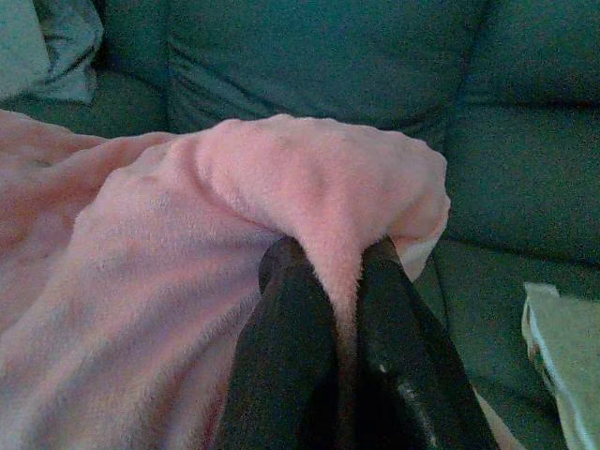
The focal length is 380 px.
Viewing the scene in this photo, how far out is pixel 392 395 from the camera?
5.7 cm

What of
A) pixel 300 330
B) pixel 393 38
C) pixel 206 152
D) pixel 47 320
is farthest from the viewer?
pixel 393 38

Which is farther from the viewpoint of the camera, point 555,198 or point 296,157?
point 555,198

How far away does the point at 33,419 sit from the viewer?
0.233 feet

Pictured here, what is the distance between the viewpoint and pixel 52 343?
0.268 ft

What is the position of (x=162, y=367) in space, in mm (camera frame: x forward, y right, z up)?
(79, -29, -31)

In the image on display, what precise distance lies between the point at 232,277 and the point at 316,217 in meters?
0.032

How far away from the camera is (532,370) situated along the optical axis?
414mm

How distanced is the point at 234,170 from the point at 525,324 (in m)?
0.450

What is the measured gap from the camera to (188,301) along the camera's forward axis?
9.2cm

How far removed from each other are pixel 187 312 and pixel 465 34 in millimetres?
592

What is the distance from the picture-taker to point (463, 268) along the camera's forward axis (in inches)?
22.07

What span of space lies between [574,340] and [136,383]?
44.3 centimetres

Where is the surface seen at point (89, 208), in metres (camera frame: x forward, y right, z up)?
(0.123, -0.069, 0.004)

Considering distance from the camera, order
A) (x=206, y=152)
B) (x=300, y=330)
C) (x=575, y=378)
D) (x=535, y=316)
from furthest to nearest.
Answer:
(x=535, y=316)
(x=575, y=378)
(x=206, y=152)
(x=300, y=330)

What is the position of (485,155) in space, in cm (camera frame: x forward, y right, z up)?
(58.3, 28.9, 10.3)

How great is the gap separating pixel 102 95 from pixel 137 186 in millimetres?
604

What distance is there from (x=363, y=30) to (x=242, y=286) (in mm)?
526

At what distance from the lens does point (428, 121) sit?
0.588 meters

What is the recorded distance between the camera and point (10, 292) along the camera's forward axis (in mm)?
112

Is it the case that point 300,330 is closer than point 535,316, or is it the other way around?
point 300,330

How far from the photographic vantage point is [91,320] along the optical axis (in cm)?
8.5

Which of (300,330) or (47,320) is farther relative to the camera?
(47,320)
